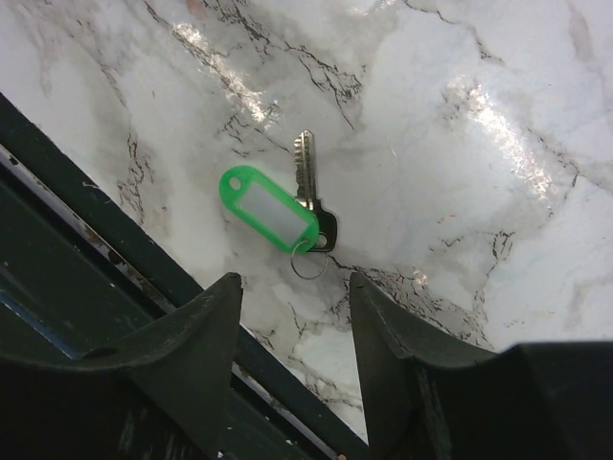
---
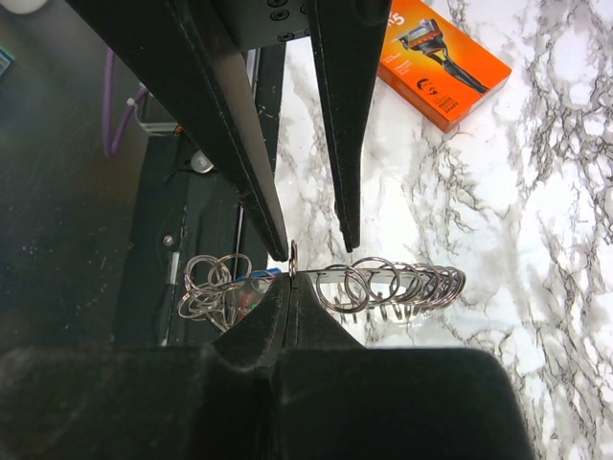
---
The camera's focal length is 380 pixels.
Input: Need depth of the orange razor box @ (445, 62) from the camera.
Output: 43.5 cm
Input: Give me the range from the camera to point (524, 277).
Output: 37.7 cm
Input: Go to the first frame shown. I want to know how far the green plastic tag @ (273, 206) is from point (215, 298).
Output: 6.0 cm
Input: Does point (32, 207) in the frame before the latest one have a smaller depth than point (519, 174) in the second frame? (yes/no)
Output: yes
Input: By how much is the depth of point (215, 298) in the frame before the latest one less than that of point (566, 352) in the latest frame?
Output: 24.0 cm
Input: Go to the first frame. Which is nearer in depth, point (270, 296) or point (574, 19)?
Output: point (574, 19)
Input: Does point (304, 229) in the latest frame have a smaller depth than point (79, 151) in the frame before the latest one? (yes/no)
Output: no
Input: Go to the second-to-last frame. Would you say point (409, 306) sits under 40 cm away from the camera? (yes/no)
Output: yes
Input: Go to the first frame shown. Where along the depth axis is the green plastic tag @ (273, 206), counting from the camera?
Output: 16.3 cm
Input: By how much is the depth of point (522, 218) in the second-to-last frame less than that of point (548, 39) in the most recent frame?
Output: 30.6 cm
